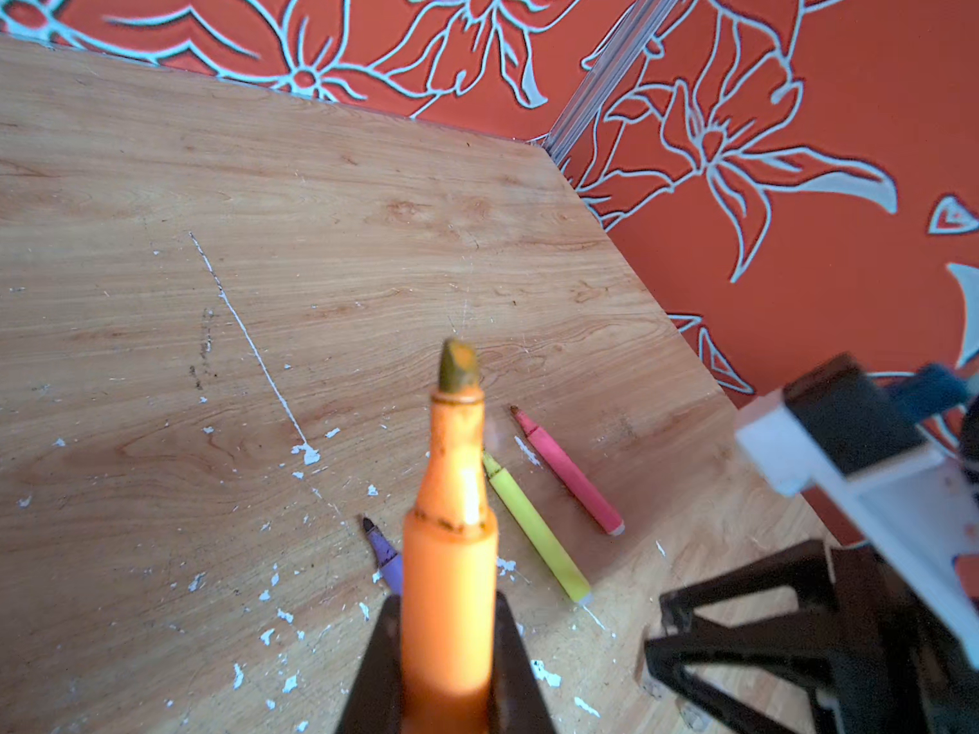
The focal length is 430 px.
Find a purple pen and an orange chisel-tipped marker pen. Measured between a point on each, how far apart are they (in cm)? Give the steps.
Purple pen: at (388, 558), depth ~ 24.3 cm
Orange chisel-tipped marker pen: at (452, 523), depth ~ 6.4 cm
Offset across the image ~ 8.3 cm
Depth offset = 24.3 - 6.4 = 17.9 cm
Distance = sqrt(offset across the image**2 + depth offset**2) = sqrt(8.3**2 + 17.9**2) = 19.7 cm
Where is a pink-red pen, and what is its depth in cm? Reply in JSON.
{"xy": [550, 451], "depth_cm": 34.7}
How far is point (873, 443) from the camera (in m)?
0.15
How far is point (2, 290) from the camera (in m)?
0.23
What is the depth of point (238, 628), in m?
0.20
